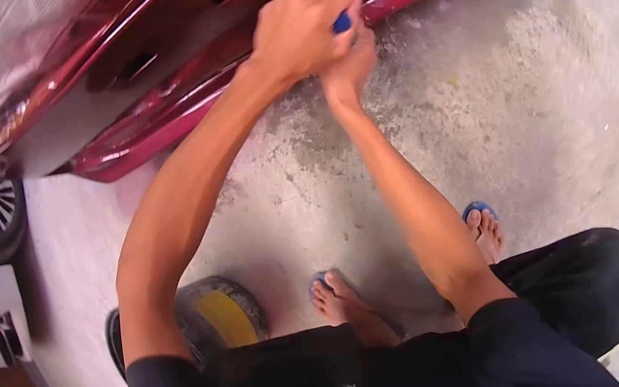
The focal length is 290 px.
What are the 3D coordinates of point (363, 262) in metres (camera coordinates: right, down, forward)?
(0.121, 0.161, 0.645)

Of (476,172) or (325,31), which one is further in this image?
(476,172)

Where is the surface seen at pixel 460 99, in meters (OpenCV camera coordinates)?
(0.340, -0.213, 0.563)

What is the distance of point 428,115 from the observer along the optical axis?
1.917ft

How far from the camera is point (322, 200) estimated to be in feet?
2.152

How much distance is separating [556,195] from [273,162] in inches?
28.24

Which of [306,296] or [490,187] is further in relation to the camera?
[306,296]

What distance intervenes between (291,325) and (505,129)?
2.378 ft

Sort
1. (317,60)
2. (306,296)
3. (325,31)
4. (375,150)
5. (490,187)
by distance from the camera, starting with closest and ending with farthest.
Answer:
1. (325,31)
2. (317,60)
3. (375,150)
4. (490,187)
5. (306,296)

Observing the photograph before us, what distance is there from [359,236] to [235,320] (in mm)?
340

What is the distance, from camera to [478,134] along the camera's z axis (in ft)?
1.839

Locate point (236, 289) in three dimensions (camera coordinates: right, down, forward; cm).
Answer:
(-19.0, 24.2, 68.6)

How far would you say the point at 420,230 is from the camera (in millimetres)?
318

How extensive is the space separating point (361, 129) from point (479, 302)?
240mm

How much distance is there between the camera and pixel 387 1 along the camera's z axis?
394 mm

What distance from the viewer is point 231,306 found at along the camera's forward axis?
610mm

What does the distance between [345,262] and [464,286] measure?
401mm

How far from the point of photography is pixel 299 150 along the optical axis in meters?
0.666

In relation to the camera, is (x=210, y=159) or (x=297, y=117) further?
(x=297, y=117)

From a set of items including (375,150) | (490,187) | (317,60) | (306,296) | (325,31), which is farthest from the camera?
(306,296)

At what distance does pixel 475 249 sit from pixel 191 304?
531 millimetres

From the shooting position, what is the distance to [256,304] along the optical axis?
0.691m

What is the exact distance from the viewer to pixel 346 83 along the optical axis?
0.343 m
